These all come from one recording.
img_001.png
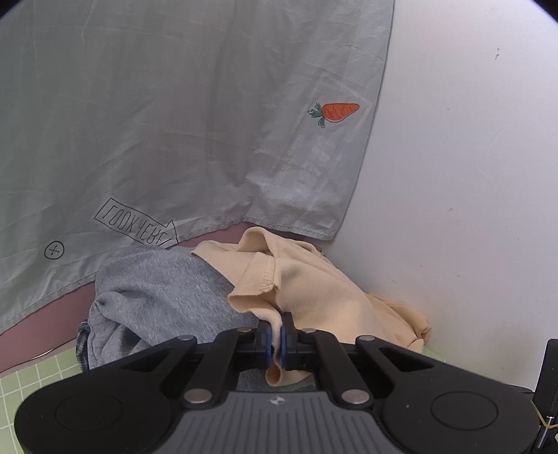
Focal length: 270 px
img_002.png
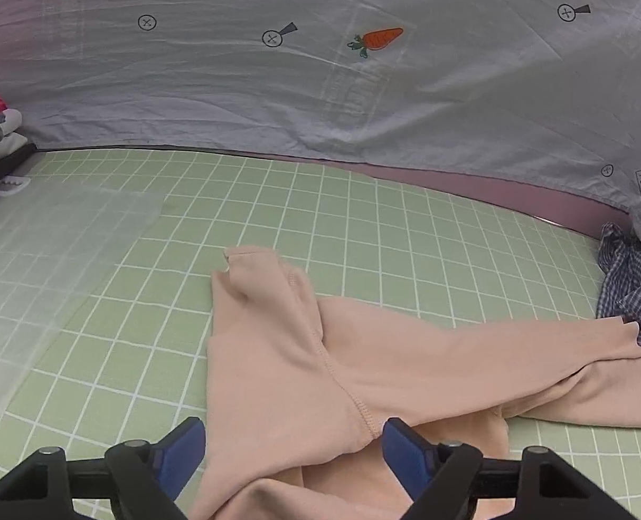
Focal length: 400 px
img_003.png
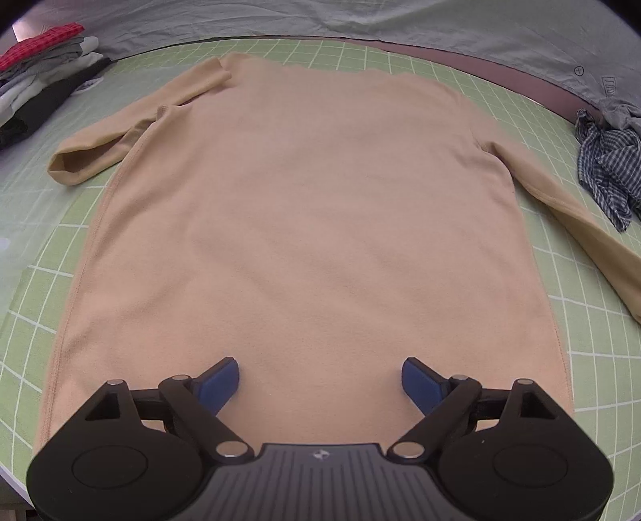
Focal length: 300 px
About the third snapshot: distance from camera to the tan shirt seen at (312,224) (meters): 0.198
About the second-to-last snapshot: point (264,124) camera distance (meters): 0.563
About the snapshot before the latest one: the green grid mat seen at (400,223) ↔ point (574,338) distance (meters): 0.251
